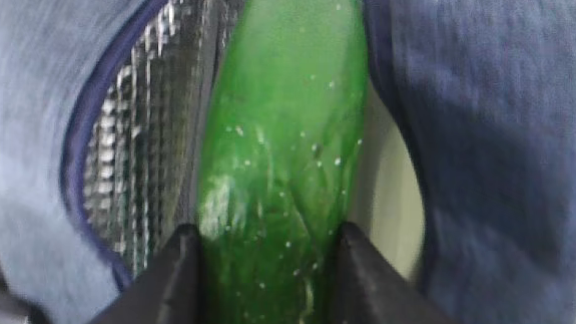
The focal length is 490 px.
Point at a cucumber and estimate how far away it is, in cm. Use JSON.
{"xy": [283, 129], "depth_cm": 9.8}
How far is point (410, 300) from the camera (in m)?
0.084
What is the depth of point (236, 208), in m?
0.101
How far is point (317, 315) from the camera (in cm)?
10.7
